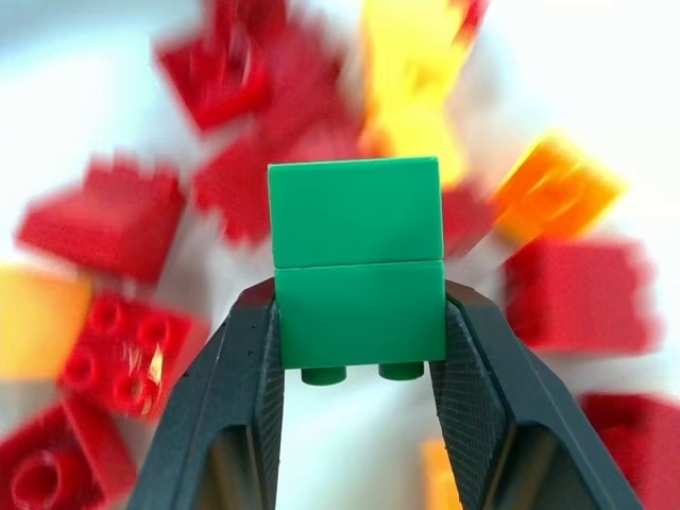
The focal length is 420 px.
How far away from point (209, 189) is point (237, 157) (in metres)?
0.014

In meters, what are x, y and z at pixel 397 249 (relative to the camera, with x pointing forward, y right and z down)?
(0.082, 0.012, -0.001)

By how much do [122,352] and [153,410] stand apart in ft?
0.061

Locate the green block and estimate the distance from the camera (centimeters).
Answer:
(355, 256), 8.2 centimeters

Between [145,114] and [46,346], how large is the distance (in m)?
0.092

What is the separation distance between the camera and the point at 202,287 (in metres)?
0.141

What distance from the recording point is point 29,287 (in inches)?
4.40

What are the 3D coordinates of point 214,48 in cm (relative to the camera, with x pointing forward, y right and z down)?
(14.5, -4.2, -7.2)

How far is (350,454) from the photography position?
12.0cm

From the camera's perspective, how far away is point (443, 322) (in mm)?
82

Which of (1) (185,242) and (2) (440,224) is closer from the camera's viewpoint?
(2) (440,224)

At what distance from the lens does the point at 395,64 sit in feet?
0.452

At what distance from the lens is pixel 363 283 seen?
82mm

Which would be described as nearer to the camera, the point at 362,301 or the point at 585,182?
the point at 362,301

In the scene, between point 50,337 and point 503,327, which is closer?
point 503,327

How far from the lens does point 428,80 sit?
13.8 centimetres

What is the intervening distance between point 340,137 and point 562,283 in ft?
0.264

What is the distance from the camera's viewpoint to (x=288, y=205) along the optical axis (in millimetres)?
83
